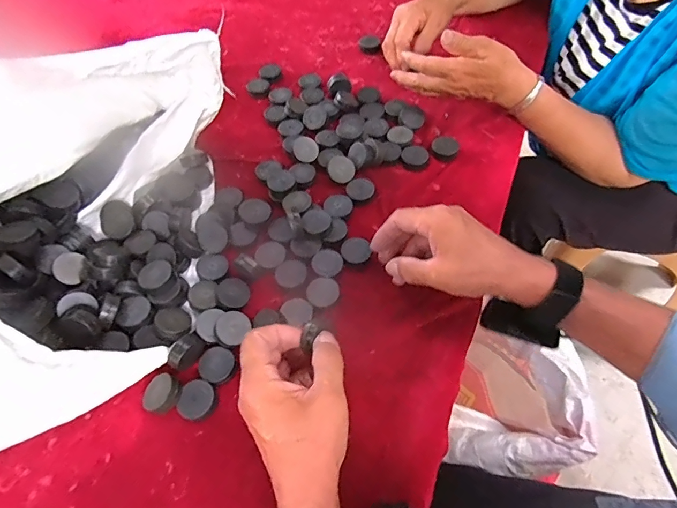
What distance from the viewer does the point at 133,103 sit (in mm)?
496

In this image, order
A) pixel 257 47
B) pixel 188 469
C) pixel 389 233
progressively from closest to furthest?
1. pixel 188 469
2. pixel 389 233
3. pixel 257 47

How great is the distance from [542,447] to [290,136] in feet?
1.725

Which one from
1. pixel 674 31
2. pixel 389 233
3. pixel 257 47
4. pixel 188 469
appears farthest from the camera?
pixel 257 47

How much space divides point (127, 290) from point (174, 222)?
90 mm

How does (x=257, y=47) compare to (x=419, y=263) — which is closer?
(x=419, y=263)

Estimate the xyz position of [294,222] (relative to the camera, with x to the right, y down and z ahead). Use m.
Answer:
(-0.045, -0.033, 0.439)

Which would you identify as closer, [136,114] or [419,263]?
[419,263]

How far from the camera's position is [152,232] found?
1.543 feet

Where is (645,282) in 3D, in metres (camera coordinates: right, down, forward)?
(0.926, 0.086, 1.255)

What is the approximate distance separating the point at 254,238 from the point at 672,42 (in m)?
0.522

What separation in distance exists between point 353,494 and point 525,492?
12.42 inches

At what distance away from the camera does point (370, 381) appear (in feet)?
1.247

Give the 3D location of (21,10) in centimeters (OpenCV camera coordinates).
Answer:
(-62.0, -47.5, 85.1)

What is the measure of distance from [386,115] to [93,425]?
1.584 ft

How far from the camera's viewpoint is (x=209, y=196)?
51.9 centimetres

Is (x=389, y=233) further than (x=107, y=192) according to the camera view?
No

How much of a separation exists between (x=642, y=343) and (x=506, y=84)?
1.095 ft

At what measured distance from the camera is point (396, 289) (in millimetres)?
422

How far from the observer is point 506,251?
0.359 meters

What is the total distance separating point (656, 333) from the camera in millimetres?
323

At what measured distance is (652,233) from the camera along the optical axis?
63.3 cm

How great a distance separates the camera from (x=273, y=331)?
13.22 inches
